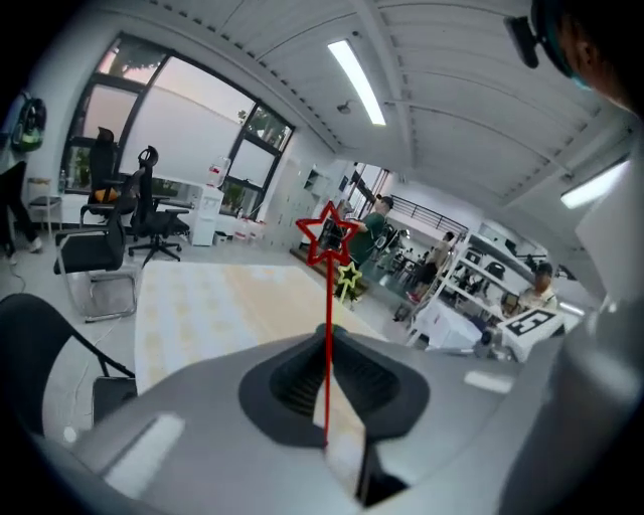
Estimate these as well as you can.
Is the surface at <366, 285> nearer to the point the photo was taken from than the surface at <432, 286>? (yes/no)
No.
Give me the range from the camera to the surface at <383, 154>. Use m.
2.9
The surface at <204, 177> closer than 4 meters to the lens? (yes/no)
Yes.
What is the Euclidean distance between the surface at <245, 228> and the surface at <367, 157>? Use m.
3.1
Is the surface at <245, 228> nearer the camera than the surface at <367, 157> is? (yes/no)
Yes.
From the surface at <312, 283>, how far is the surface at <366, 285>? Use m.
2.6
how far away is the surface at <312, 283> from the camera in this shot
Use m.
0.7
